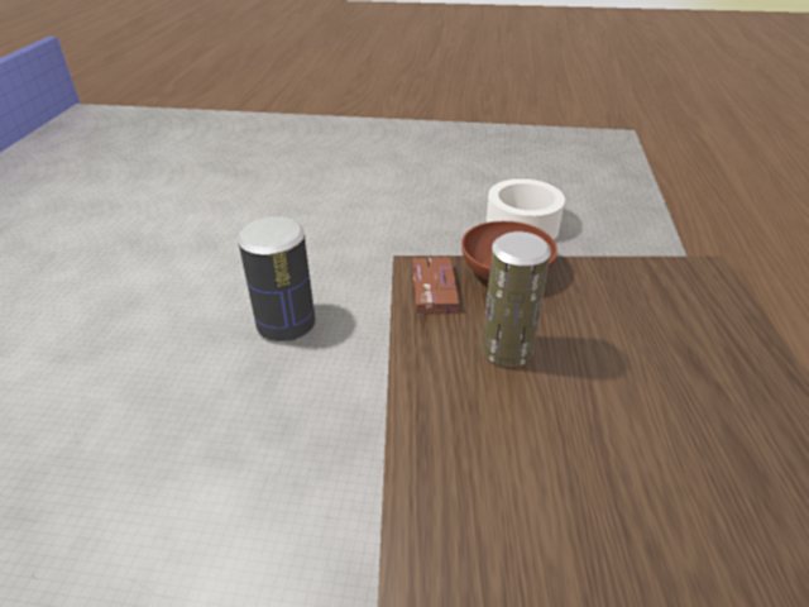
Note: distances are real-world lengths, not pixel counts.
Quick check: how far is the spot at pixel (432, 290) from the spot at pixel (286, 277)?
around 18 centimetres
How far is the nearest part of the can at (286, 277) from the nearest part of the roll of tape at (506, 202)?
around 28 centimetres
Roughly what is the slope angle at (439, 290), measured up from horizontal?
around 0 deg
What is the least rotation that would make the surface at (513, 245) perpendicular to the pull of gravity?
around 0 deg
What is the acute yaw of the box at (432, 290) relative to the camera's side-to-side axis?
around 88 deg
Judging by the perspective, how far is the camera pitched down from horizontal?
around 39 deg
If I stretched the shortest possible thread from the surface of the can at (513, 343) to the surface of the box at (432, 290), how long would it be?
around 5 centimetres
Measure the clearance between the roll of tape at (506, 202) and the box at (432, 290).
around 9 centimetres
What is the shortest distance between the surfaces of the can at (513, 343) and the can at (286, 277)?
around 19 centimetres
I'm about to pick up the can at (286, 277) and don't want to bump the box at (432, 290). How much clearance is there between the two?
around 11 centimetres
